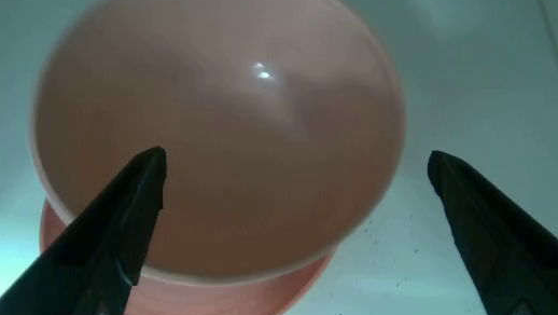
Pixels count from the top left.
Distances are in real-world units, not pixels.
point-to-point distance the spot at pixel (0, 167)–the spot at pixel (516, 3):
417 mm
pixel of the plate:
(210, 310)
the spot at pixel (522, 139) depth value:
223 mm
